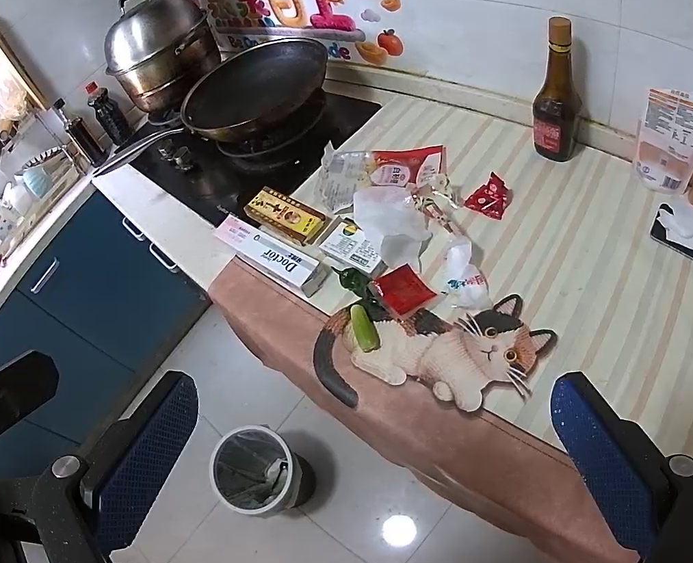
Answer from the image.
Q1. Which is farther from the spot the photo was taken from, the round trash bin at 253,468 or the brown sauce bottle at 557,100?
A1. The round trash bin.

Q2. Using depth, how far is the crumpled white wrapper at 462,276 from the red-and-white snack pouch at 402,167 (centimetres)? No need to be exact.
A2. Approximately 25 cm.

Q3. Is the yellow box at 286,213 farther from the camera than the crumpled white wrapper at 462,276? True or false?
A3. True.

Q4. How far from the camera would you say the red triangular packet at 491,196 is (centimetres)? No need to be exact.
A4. Approximately 61 cm.

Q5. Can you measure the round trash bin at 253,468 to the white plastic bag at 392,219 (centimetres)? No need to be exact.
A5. Approximately 92 cm.

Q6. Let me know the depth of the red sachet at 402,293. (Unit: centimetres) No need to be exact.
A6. Approximately 56 cm.

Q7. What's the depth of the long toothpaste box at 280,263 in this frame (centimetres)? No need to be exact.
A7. Approximately 63 cm.

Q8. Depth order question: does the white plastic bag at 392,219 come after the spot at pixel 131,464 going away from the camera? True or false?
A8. True.

